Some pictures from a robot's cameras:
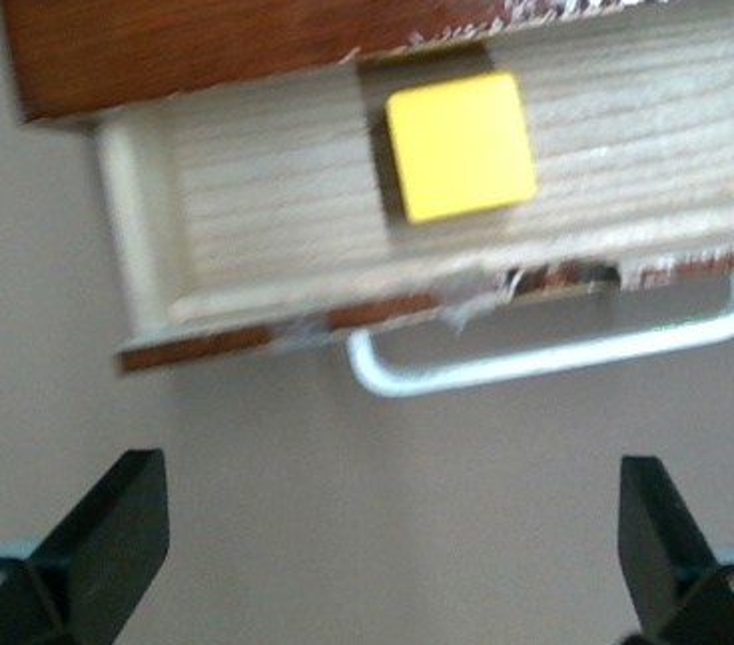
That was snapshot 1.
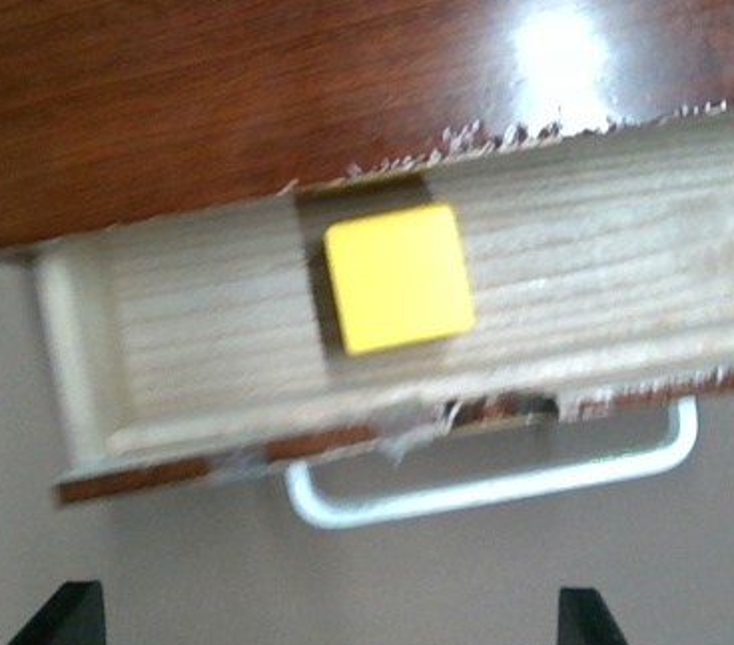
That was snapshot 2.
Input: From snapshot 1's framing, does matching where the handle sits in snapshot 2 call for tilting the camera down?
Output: no
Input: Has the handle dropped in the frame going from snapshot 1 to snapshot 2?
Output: yes
